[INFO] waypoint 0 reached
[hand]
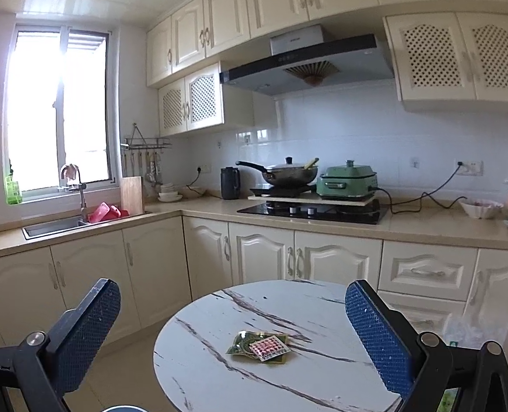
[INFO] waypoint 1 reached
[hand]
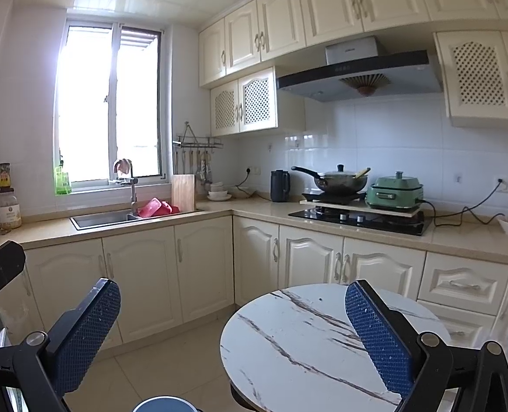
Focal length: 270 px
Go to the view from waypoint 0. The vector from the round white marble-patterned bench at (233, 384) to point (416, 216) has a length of 1.1 m.
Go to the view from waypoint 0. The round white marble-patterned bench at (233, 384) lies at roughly 0.4 m from the camera.
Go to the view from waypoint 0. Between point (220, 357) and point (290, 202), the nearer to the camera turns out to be point (220, 357).
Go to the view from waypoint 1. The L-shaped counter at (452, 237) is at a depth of 0.9 m.
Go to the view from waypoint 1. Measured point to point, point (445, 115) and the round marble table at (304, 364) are 1.4 m apart.
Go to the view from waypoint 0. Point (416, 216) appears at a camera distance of 1.1 m.
